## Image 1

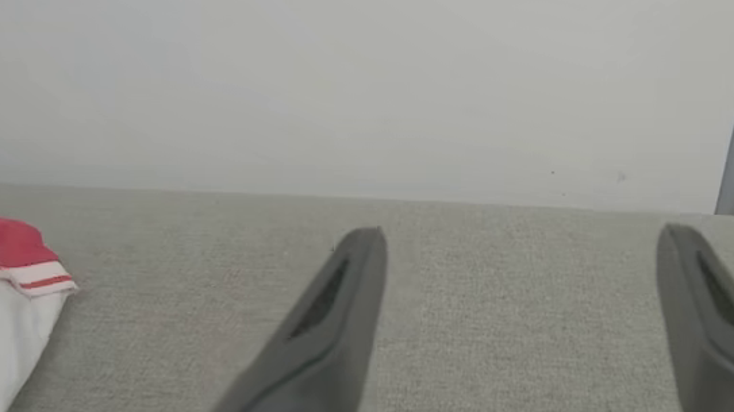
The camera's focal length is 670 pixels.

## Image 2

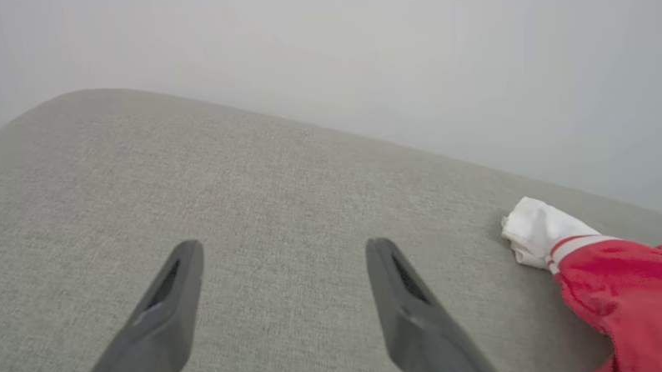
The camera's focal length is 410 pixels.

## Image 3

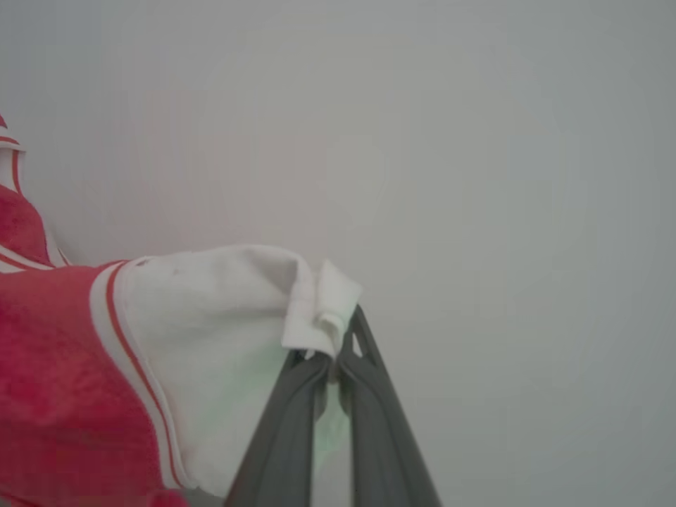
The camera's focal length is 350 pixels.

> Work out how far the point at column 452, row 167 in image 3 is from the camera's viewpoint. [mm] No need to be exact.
277 millimetres
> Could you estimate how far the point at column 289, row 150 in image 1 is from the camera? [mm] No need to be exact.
648 millimetres
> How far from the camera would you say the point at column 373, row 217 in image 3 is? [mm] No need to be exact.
293 millimetres
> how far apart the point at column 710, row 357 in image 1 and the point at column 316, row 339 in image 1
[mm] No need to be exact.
48 millimetres
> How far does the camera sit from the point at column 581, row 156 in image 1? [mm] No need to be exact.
616 millimetres
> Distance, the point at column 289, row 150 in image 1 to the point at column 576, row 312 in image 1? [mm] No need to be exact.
363 millimetres
